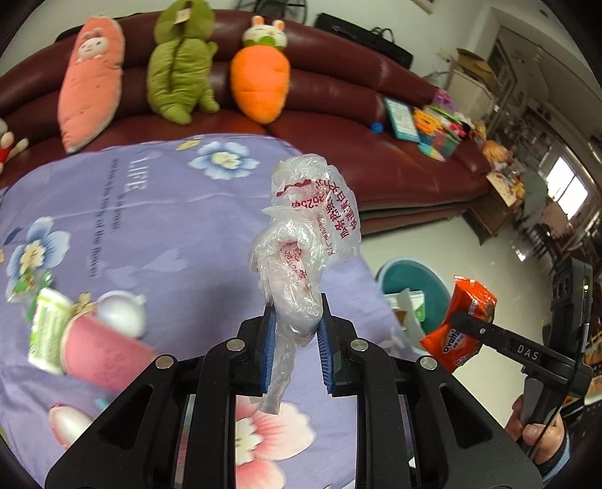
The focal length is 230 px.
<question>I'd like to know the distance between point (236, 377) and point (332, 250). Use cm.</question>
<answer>Estimated: 7.4 cm.</answer>
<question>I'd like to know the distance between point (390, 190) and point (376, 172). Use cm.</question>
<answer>Estimated: 8.3 cm.</answer>
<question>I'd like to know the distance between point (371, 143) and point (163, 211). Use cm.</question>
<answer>Estimated: 87.9 cm.</answer>
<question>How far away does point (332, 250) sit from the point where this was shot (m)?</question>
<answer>0.114 m or so.</answer>
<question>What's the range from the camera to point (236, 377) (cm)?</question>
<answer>The camera is 6.5 cm from point (236, 377).</answer>
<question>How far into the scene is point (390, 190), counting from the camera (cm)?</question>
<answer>It's 74.5 cm away.</answer>
